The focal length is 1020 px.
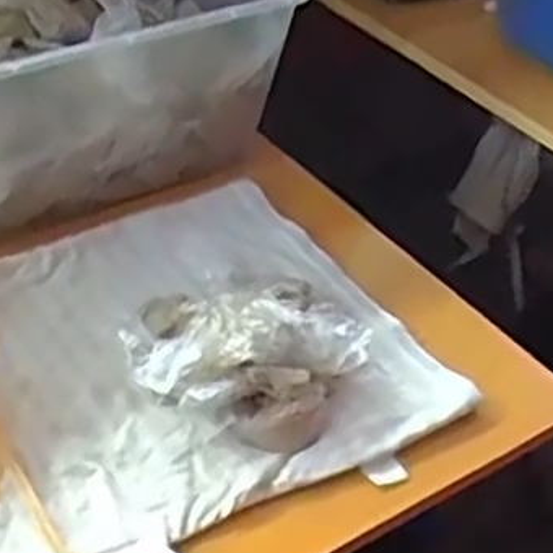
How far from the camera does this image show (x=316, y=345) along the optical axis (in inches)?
22.77

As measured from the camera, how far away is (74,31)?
74.4cm

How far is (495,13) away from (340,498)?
1.619ft

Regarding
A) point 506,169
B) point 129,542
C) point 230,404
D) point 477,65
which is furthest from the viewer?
point 506,169

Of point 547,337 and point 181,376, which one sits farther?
point 547,337

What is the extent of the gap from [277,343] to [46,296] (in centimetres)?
16.4

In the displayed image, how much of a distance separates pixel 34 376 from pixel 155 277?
0.12 meters

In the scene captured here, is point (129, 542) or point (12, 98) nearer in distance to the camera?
point (129, 542)

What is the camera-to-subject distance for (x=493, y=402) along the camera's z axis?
61.0 centimetres

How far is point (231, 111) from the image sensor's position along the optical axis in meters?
0.75

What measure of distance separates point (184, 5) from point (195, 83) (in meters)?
0.12

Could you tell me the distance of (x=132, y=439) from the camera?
0.56m

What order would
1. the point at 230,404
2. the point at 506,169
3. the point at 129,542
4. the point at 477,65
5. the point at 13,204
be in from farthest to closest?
the point at 506,169 > the point at 477,65 > the point at 13,204 > the point at 230,404 > the point at 129,542

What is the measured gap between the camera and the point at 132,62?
2.151ft

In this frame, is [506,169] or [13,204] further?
[506,169]

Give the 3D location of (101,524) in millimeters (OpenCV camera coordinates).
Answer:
(-90, 127, 518)

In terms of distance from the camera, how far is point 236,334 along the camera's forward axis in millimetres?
569

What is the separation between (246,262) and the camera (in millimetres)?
678

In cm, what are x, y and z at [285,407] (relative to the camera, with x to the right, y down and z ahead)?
(0.5, 7.3, 56.8)

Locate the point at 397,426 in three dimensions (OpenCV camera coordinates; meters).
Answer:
(0.069, 0.086, 0.588)

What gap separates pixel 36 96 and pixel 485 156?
0.46 m

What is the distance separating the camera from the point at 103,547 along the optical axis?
19.95 inches
